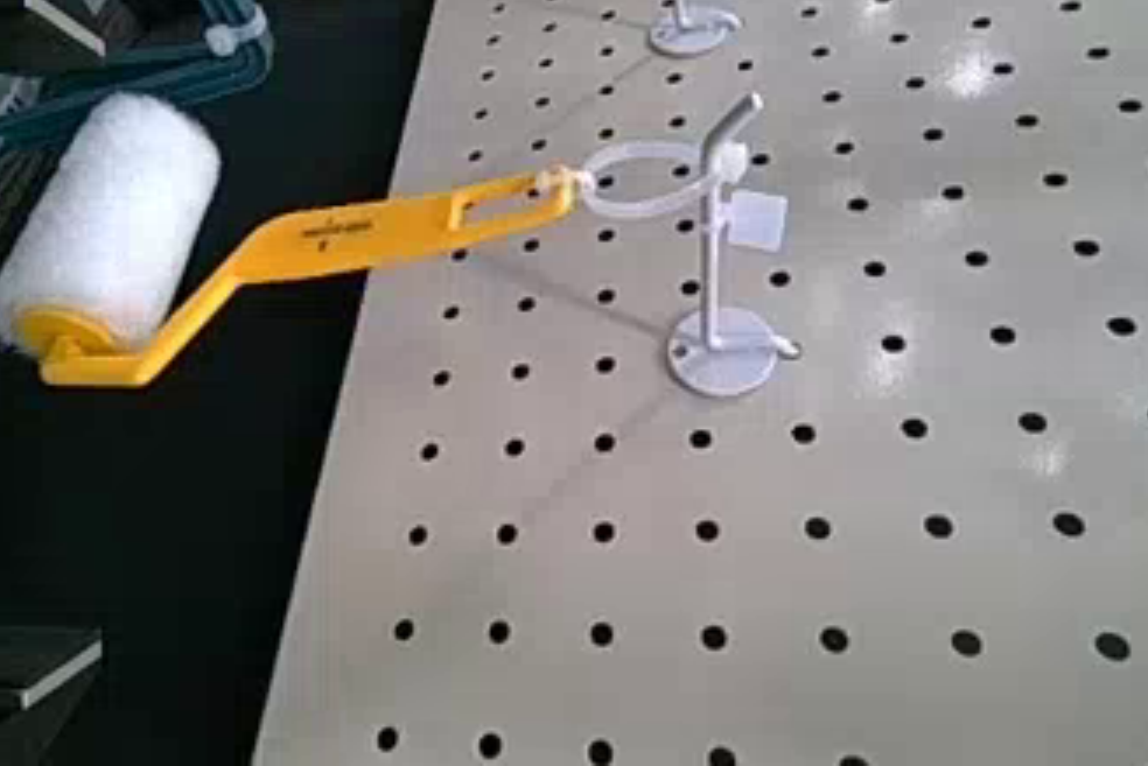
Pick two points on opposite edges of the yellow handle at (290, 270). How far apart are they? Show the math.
Physical span ≈ 14.2 cm
Edges: (43, 361), (565, 171)
Apparent span = √((565 − 43)² + (361 − 171)²) = 556 px
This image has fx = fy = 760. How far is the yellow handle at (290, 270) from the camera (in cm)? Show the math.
Distance from the camera = focal length × physical span / apparent span = 760 × 14.2 / 556 = 19.4 cm
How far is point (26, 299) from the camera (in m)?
0.19
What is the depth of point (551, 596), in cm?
21.2
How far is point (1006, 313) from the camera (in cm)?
22.1
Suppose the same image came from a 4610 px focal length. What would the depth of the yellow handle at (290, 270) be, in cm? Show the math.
Distance from the camera = focal length × physical span / apparent span = 4610 × 14.2 / 556 = 117.7 cm
